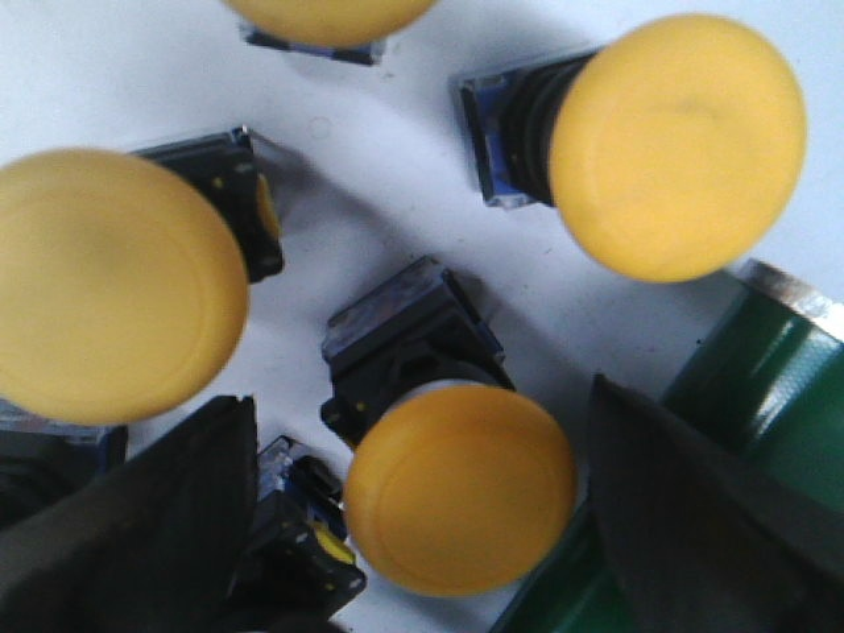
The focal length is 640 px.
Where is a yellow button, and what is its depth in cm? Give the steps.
Position in the image: (678, 139)
Endpoints: (591, 60), (763, 232)
Apparent size = sqrt((763 - 591)^2 + (232 - 60)^2) = 243 px
Physical size ≈ 3.7 cm
Distance = focal length * physical size / apparent size = 640 * 3.7 / 243 = 9.7 cm
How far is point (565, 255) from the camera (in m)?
0.176
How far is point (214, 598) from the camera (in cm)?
9.8
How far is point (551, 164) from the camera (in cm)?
9.5
